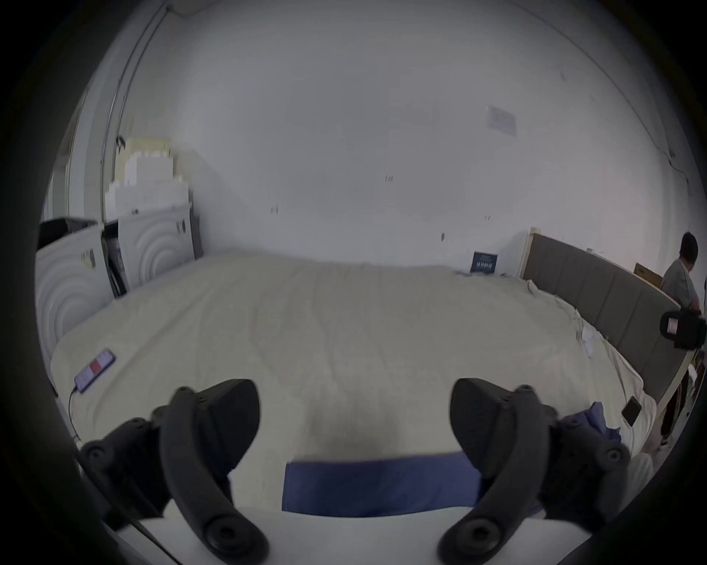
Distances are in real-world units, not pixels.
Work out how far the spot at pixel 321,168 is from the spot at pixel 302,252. 50 centimetres
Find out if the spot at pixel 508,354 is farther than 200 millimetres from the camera Yep
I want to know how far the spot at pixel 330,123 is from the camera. 92 centimetres
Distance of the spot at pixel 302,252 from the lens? 122 centimetres
